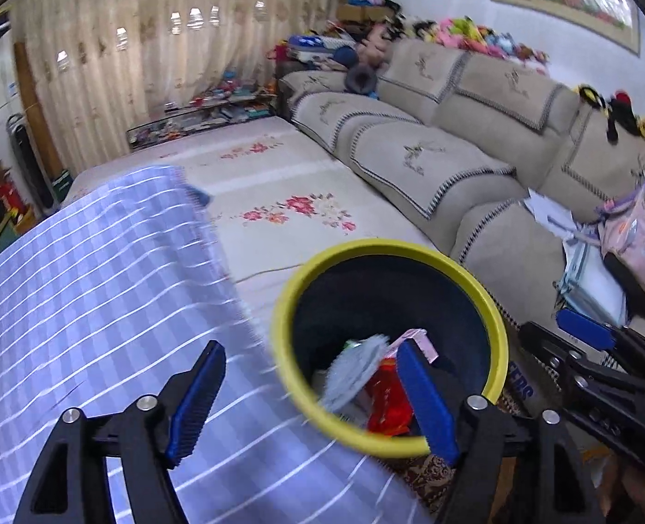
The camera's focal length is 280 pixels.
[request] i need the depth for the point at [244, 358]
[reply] 18 centimetres
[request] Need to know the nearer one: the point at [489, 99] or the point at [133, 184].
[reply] The point at [133, 184]
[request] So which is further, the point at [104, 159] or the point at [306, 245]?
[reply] The point at [104, 159]
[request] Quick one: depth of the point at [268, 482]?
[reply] 12 centimetres
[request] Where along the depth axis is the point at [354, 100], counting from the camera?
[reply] 154 centimetres
